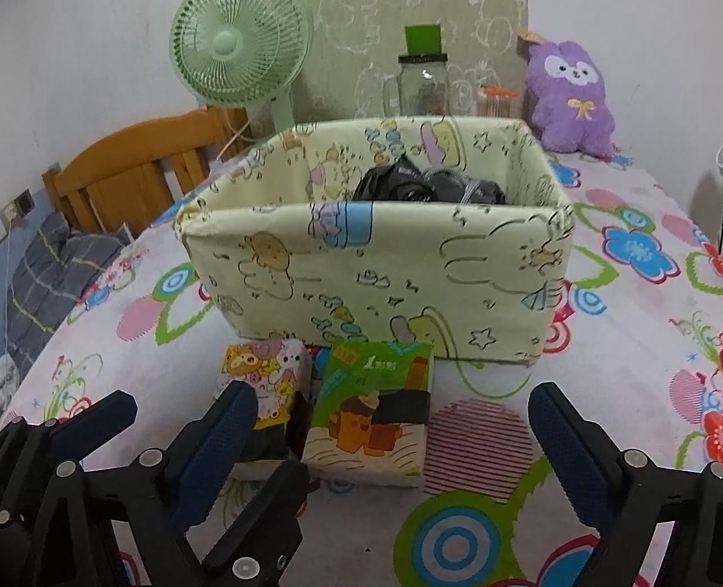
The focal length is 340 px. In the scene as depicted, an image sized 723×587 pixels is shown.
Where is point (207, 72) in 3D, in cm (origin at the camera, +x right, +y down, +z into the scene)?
(-22.4, -30.4, 37.2)

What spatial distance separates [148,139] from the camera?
674 millimetres

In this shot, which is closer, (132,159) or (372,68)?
(372,68)

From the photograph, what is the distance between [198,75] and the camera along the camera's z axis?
0.382 metres

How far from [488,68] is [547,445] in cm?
61.7

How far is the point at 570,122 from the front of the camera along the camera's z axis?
0.383 metres

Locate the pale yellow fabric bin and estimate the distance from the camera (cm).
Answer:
[372,275], 15.6 cm

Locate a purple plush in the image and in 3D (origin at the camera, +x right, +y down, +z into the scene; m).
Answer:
(569,95), at (0.297, -0.292, 0.375)

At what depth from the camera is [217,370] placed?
213 mm

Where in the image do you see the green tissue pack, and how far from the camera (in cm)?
(372, 418), 14.7 cm

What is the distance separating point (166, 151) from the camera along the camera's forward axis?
68.7cm

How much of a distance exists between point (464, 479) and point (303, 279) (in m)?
0.124

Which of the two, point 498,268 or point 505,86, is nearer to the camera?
point 498,268

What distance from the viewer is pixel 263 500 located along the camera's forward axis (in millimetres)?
83

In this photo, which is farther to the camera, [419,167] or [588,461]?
[419,167]

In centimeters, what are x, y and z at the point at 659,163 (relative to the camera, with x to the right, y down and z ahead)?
(61.3, -27.4, 47.7)

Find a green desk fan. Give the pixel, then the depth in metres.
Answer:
(238, 51), 0.348 metres

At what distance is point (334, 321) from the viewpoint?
186mm

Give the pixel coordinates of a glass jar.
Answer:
(422, 85)

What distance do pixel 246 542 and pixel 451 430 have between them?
0.119 meters

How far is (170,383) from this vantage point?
0.209 m

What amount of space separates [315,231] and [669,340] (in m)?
0.233

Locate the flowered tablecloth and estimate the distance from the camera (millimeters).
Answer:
(646,309), 184 millimeters
